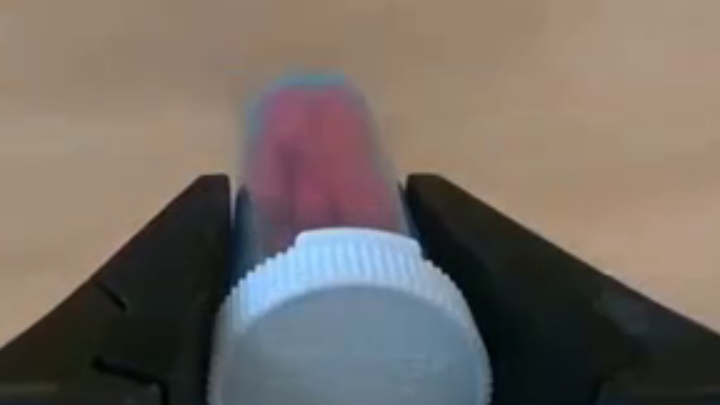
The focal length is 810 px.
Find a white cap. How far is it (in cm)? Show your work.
Pixel: (351, 376)
Opposite edges: (213, 360), (486, 360)
Span in pixels = 486 - 213 = 273 px
Actual span: about 2.5 cm
Distance from the camera = focal length * actual span / span in pixels = 810 * 2.5 / 273 = 7.4 cm
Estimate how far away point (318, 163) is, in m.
0.100
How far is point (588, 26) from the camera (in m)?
0.135
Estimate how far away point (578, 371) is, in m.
0.062
